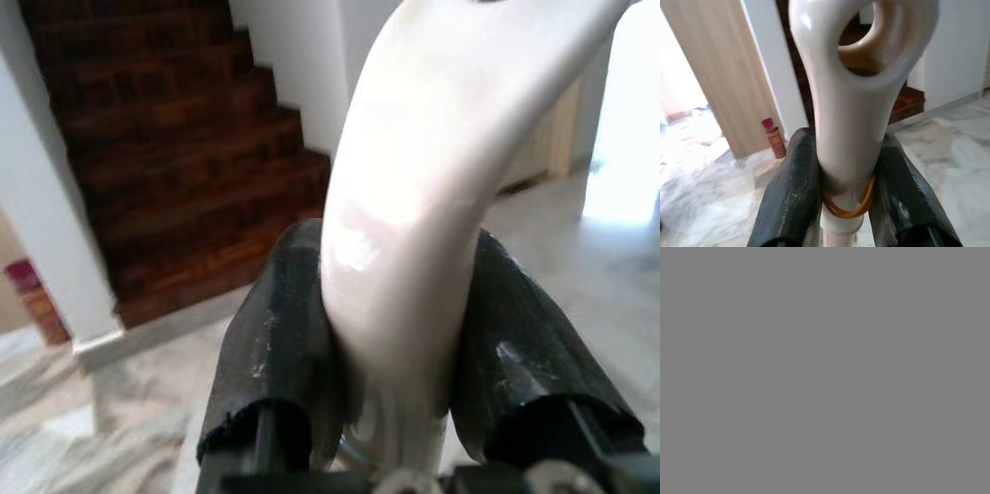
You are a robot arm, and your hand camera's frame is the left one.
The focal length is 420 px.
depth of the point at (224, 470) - 8.1 cm
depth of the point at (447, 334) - 6.1 cm
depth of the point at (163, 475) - 91.4 cm
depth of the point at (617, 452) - 7.8 cm
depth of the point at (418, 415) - 6.6 cm
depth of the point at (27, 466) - 97.7 cm
